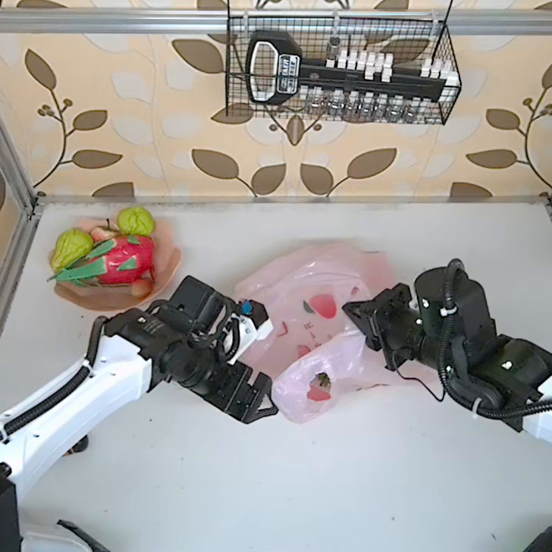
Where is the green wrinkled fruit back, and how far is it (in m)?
(136, 221), 1.068 m
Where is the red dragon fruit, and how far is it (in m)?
(126, 258), 1.013 m
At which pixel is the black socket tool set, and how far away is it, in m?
(402, 89), 0.860 m
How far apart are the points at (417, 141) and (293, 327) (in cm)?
46.5
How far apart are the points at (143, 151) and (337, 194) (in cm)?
43.5
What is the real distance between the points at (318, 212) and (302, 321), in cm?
30.3
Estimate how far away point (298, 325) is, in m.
1.027
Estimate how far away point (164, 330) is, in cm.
60.3
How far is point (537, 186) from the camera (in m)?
1.233
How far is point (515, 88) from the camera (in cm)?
104.9
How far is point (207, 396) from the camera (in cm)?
72.6
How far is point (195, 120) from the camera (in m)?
1.103
